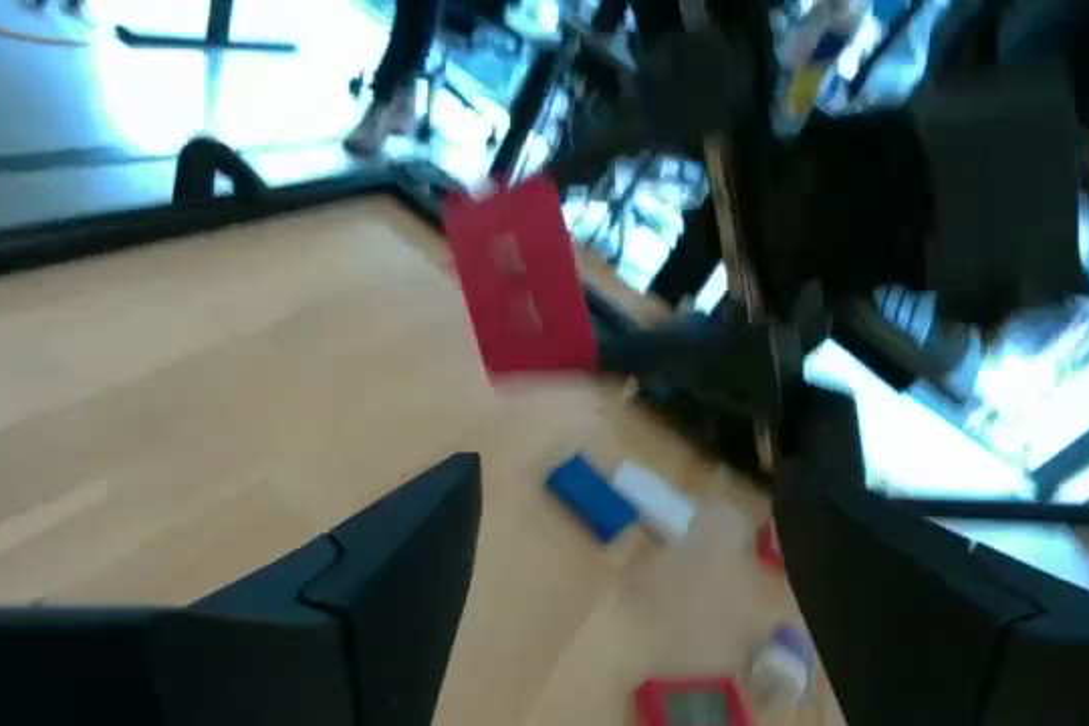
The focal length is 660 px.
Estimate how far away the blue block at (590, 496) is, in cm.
44.5
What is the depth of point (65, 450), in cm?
31.6
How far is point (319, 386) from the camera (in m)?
0.42
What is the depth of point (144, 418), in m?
0.35
